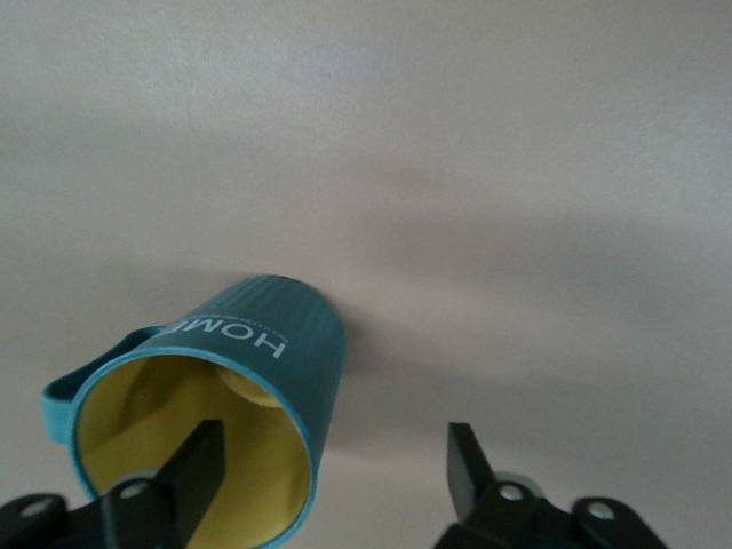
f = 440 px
* **how much farther the spot at [52, 208] is than the cup at [275, 343]:** 7.2 centimetres
* **depth at the spot at [547, 311]:** 22.0 centimetres
* **the spot at [662, 339] distance to camera:** 21.8 centimetres
* **the spot at [620, 251] z-depth:** 20.9 centimetres
* **the spot at [135, 174] z-depth:** 21.8 centimetres
* **the spot at [590, 23] depth:** 18.5 centimetres
